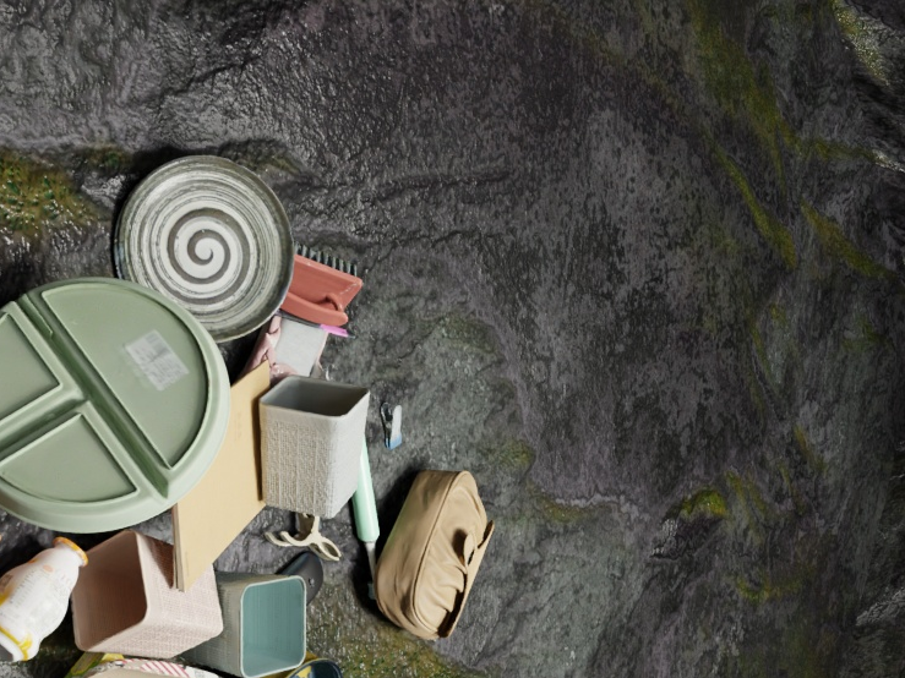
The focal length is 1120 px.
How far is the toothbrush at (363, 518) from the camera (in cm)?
131.5
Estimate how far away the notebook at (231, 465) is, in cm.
104.0
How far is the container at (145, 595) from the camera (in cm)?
102.0
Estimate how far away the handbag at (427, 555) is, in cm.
136.1
